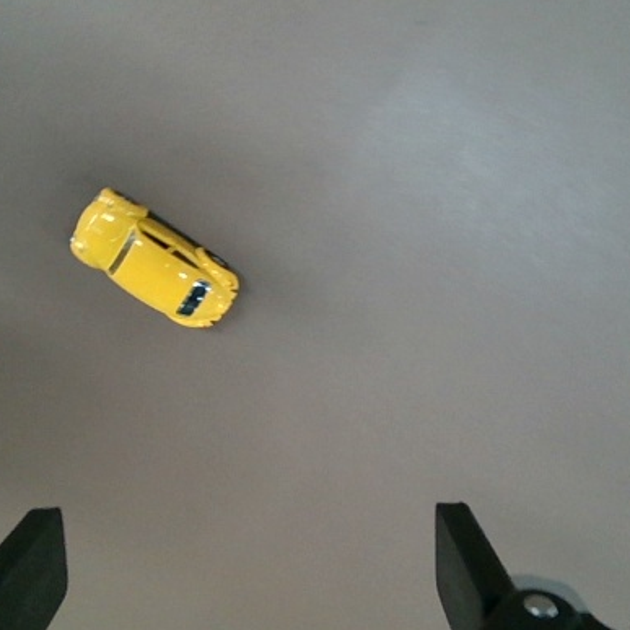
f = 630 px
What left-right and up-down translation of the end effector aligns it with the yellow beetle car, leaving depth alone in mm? left: 86, up: 62
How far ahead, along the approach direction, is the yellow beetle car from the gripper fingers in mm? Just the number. 205
